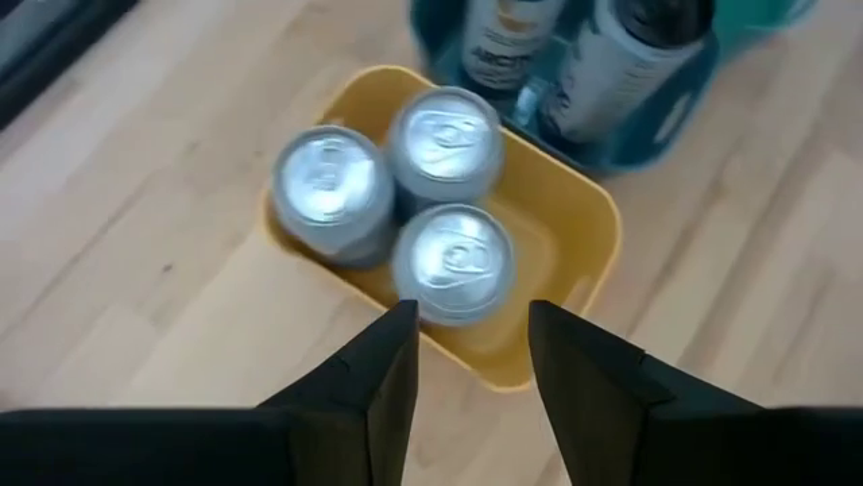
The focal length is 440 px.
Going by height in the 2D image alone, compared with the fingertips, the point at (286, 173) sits higher.
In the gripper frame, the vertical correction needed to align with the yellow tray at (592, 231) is 4 centimeters down.
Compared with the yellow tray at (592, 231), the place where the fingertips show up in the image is lower.
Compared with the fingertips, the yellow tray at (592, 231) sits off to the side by 10 centimeters to the right.
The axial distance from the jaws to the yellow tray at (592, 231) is 19 centimeters.
